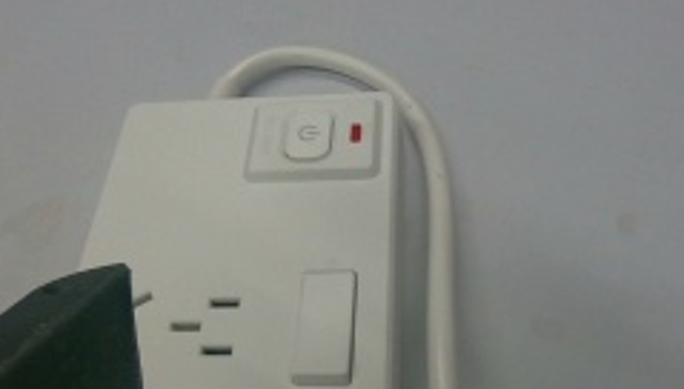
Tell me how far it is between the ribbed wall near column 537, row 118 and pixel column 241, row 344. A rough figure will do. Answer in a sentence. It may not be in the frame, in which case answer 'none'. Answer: none
How far back from the lens is the small red light? A rough figure will do. Answer in a sentence. It may not be in the frame, in which case answer 'none'. Answer: The estimated depth of the small red light from the camera is 179 mm.
Taking depth into account, what's the distance between pixel column 539, row 170 and pixel column 32, row 181? A rough figure will do. Answer in a sentence. Answer: Measured in 3D, the distance from pixel column 539, row 170 to pixel column 32, row 181 is 171 mm.
Who is nearer to the camera, pixel column 61, row 64 or pixel column 359, row 158? Answer in a sentence. Answer: For pixel column 61, row 64 versus pixel column 359, row 158, closer to the camera is pixel column 359, row 158.
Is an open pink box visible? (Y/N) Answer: N
